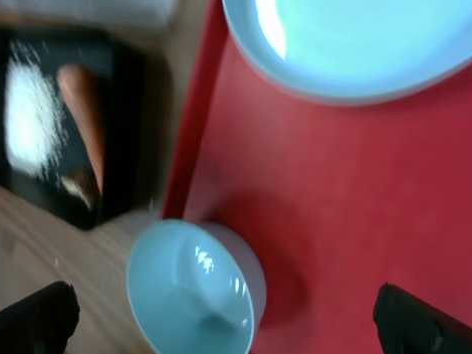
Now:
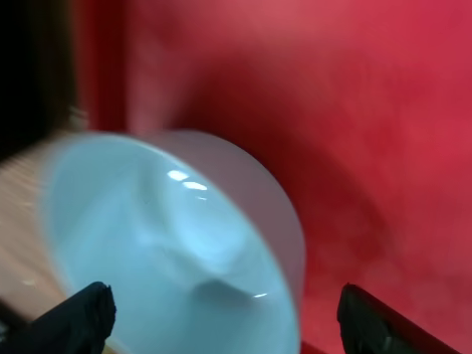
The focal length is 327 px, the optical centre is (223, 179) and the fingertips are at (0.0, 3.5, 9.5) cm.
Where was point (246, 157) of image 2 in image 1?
[244, 242]
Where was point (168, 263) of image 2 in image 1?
[187, 301]
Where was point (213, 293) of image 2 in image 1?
[212, 323]
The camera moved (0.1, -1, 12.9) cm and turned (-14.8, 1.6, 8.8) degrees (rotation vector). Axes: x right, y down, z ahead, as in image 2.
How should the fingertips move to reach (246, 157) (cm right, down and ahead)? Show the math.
Same point in image 1: (244, 242)
Lens distortion: small
Without the rotation = (244, 242) rotated by (14.8, -1.6, -8.8) degrees = (237, 154)
Shift in x = 237 - 246 = -9 px, too small to triangulate
Depth by eye ≈ 12.6 cm
Right of the camera = (x - centre x) * depth / focal length = (246 - 223) * 12.6 / 327 = 0.9 cm
Down from the camera = (y - centre y) * depth / focal length = (157 - 179) * 12.6 / 327 = -0.8 cm
From the fingertips = (right, down, depth) - fingertips = (0.9, -0.8, 12.6) - (0.0, 3.5, 9.5) = (0.9, -4.3, 3.1) cm
Between the fingers? no
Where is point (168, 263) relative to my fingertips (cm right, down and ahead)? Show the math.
Same point in image 1: (187, 301)
Lens distortion: small
Without the rotation = (187, 301) rotated by (14.8, -1.6, -8.8) degrees = (192, 216)
Shift in y = 216 - 263 = -47 px
Pixels from centre = 216 - 179 = 37 px
Depth = (focal length * move down - pixels from centre * move ahead) / shift = (327 * (-1) - 37 * 12.9) / (-47) = (-327 - 477.3) / (-47) = -804.3 / (-47) = 17.1 cm
Right of the camera = (x - centre x) * depth / focal length = (168 - 223) * 17.1 / 327 = -2.9 cm
Down from the camera = (y - centre y) * depth / focal length = (263 - 179) * 17.1 / 327 = 4.4 cm
From the fingertips = (right, down, depth) - fingertips = (-2.9, 4.4, 17.1) - (0.0, 3.5, 9.5) = (-2.9, 0.9, 7.6) cm
Between the fingers? no
